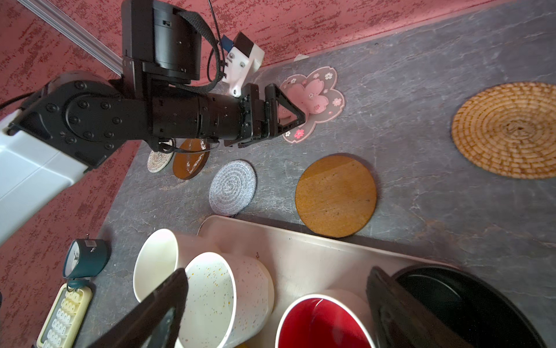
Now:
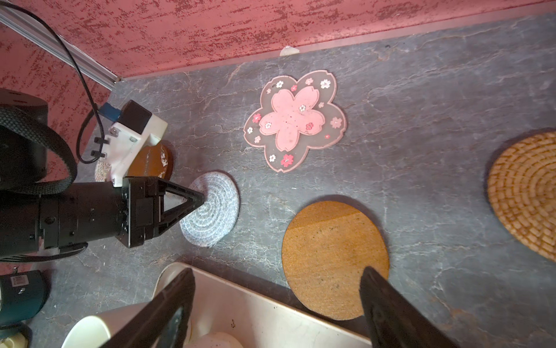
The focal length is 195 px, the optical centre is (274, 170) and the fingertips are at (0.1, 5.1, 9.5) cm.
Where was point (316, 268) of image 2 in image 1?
[321, 203]
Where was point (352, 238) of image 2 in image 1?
[349, 179]
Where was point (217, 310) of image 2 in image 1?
[245, 247]
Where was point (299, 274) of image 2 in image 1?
[308, 210]
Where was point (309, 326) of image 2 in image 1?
[317, 248]
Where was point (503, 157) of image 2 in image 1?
[462, 107]
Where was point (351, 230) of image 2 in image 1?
[348, 174]
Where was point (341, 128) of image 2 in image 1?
[341, 105]
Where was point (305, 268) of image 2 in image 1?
[313, 205]
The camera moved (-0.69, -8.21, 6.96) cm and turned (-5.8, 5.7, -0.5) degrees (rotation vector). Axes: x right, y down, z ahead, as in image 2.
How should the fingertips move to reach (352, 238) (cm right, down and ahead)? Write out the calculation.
Same point in image 1: (349, 179)
Lens distortion: small
Without the rotation = (349, 179) rotated by (5.8, -5.7, 0.5) degrees = (327, 160)
Parallax in y = 160 - 238 = -78 px
Pixels from centre = 160 - 170 = -10 px
Depth = (focal length * move down - pixels from centre * move ahead) / parallax = (195 * (-8.21) - (-10) * 6.96) / (-78) = (-1600.95 - (-69.6)) / (-78) = -1531.35 / (-78) = 19.6 cm
Right of the camera ~ 7.9 cm
Down from the camera ~ 6.3 cm
Offset = (right, down, depth) - fingertips = (7.9, 6.3, 19.6) - (0.1, 5.1, 9.5) = (7.8, 1.2, 10.1) cm
Would the fingertips close on that exact spot? no
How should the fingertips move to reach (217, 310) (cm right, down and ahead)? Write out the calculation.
Same point in image 1: (245, 247)
Lens distortion: small
Without the rotation = (245, 247) rotated by (5.8, -5.7, 0.5) degrees = (226, 226)
Parallax in y = 226 - 310 = -84 px
Pixels from centre = 226 - 170 = 56 px
Depth = (focal length * move down - pixels from centre * move ahead) / parallax = (195 * (-8.21) - 56 * 6.96) / (-84) = (-1600.95 - 389.76) / (-84) = -1990.71 / (-84) = 23.7 cm
Right of the camera ~ -6.9 cm
Down from the camera ~ 15.8 cm
Offset = (right, down, depth) - fingertips = (-6.9, 15.8, 23.7) - (0.1, 5.1, 9.5) = (-7.0, 10.7, 14.2) cm
Would the fingertips close on that exact spot? no
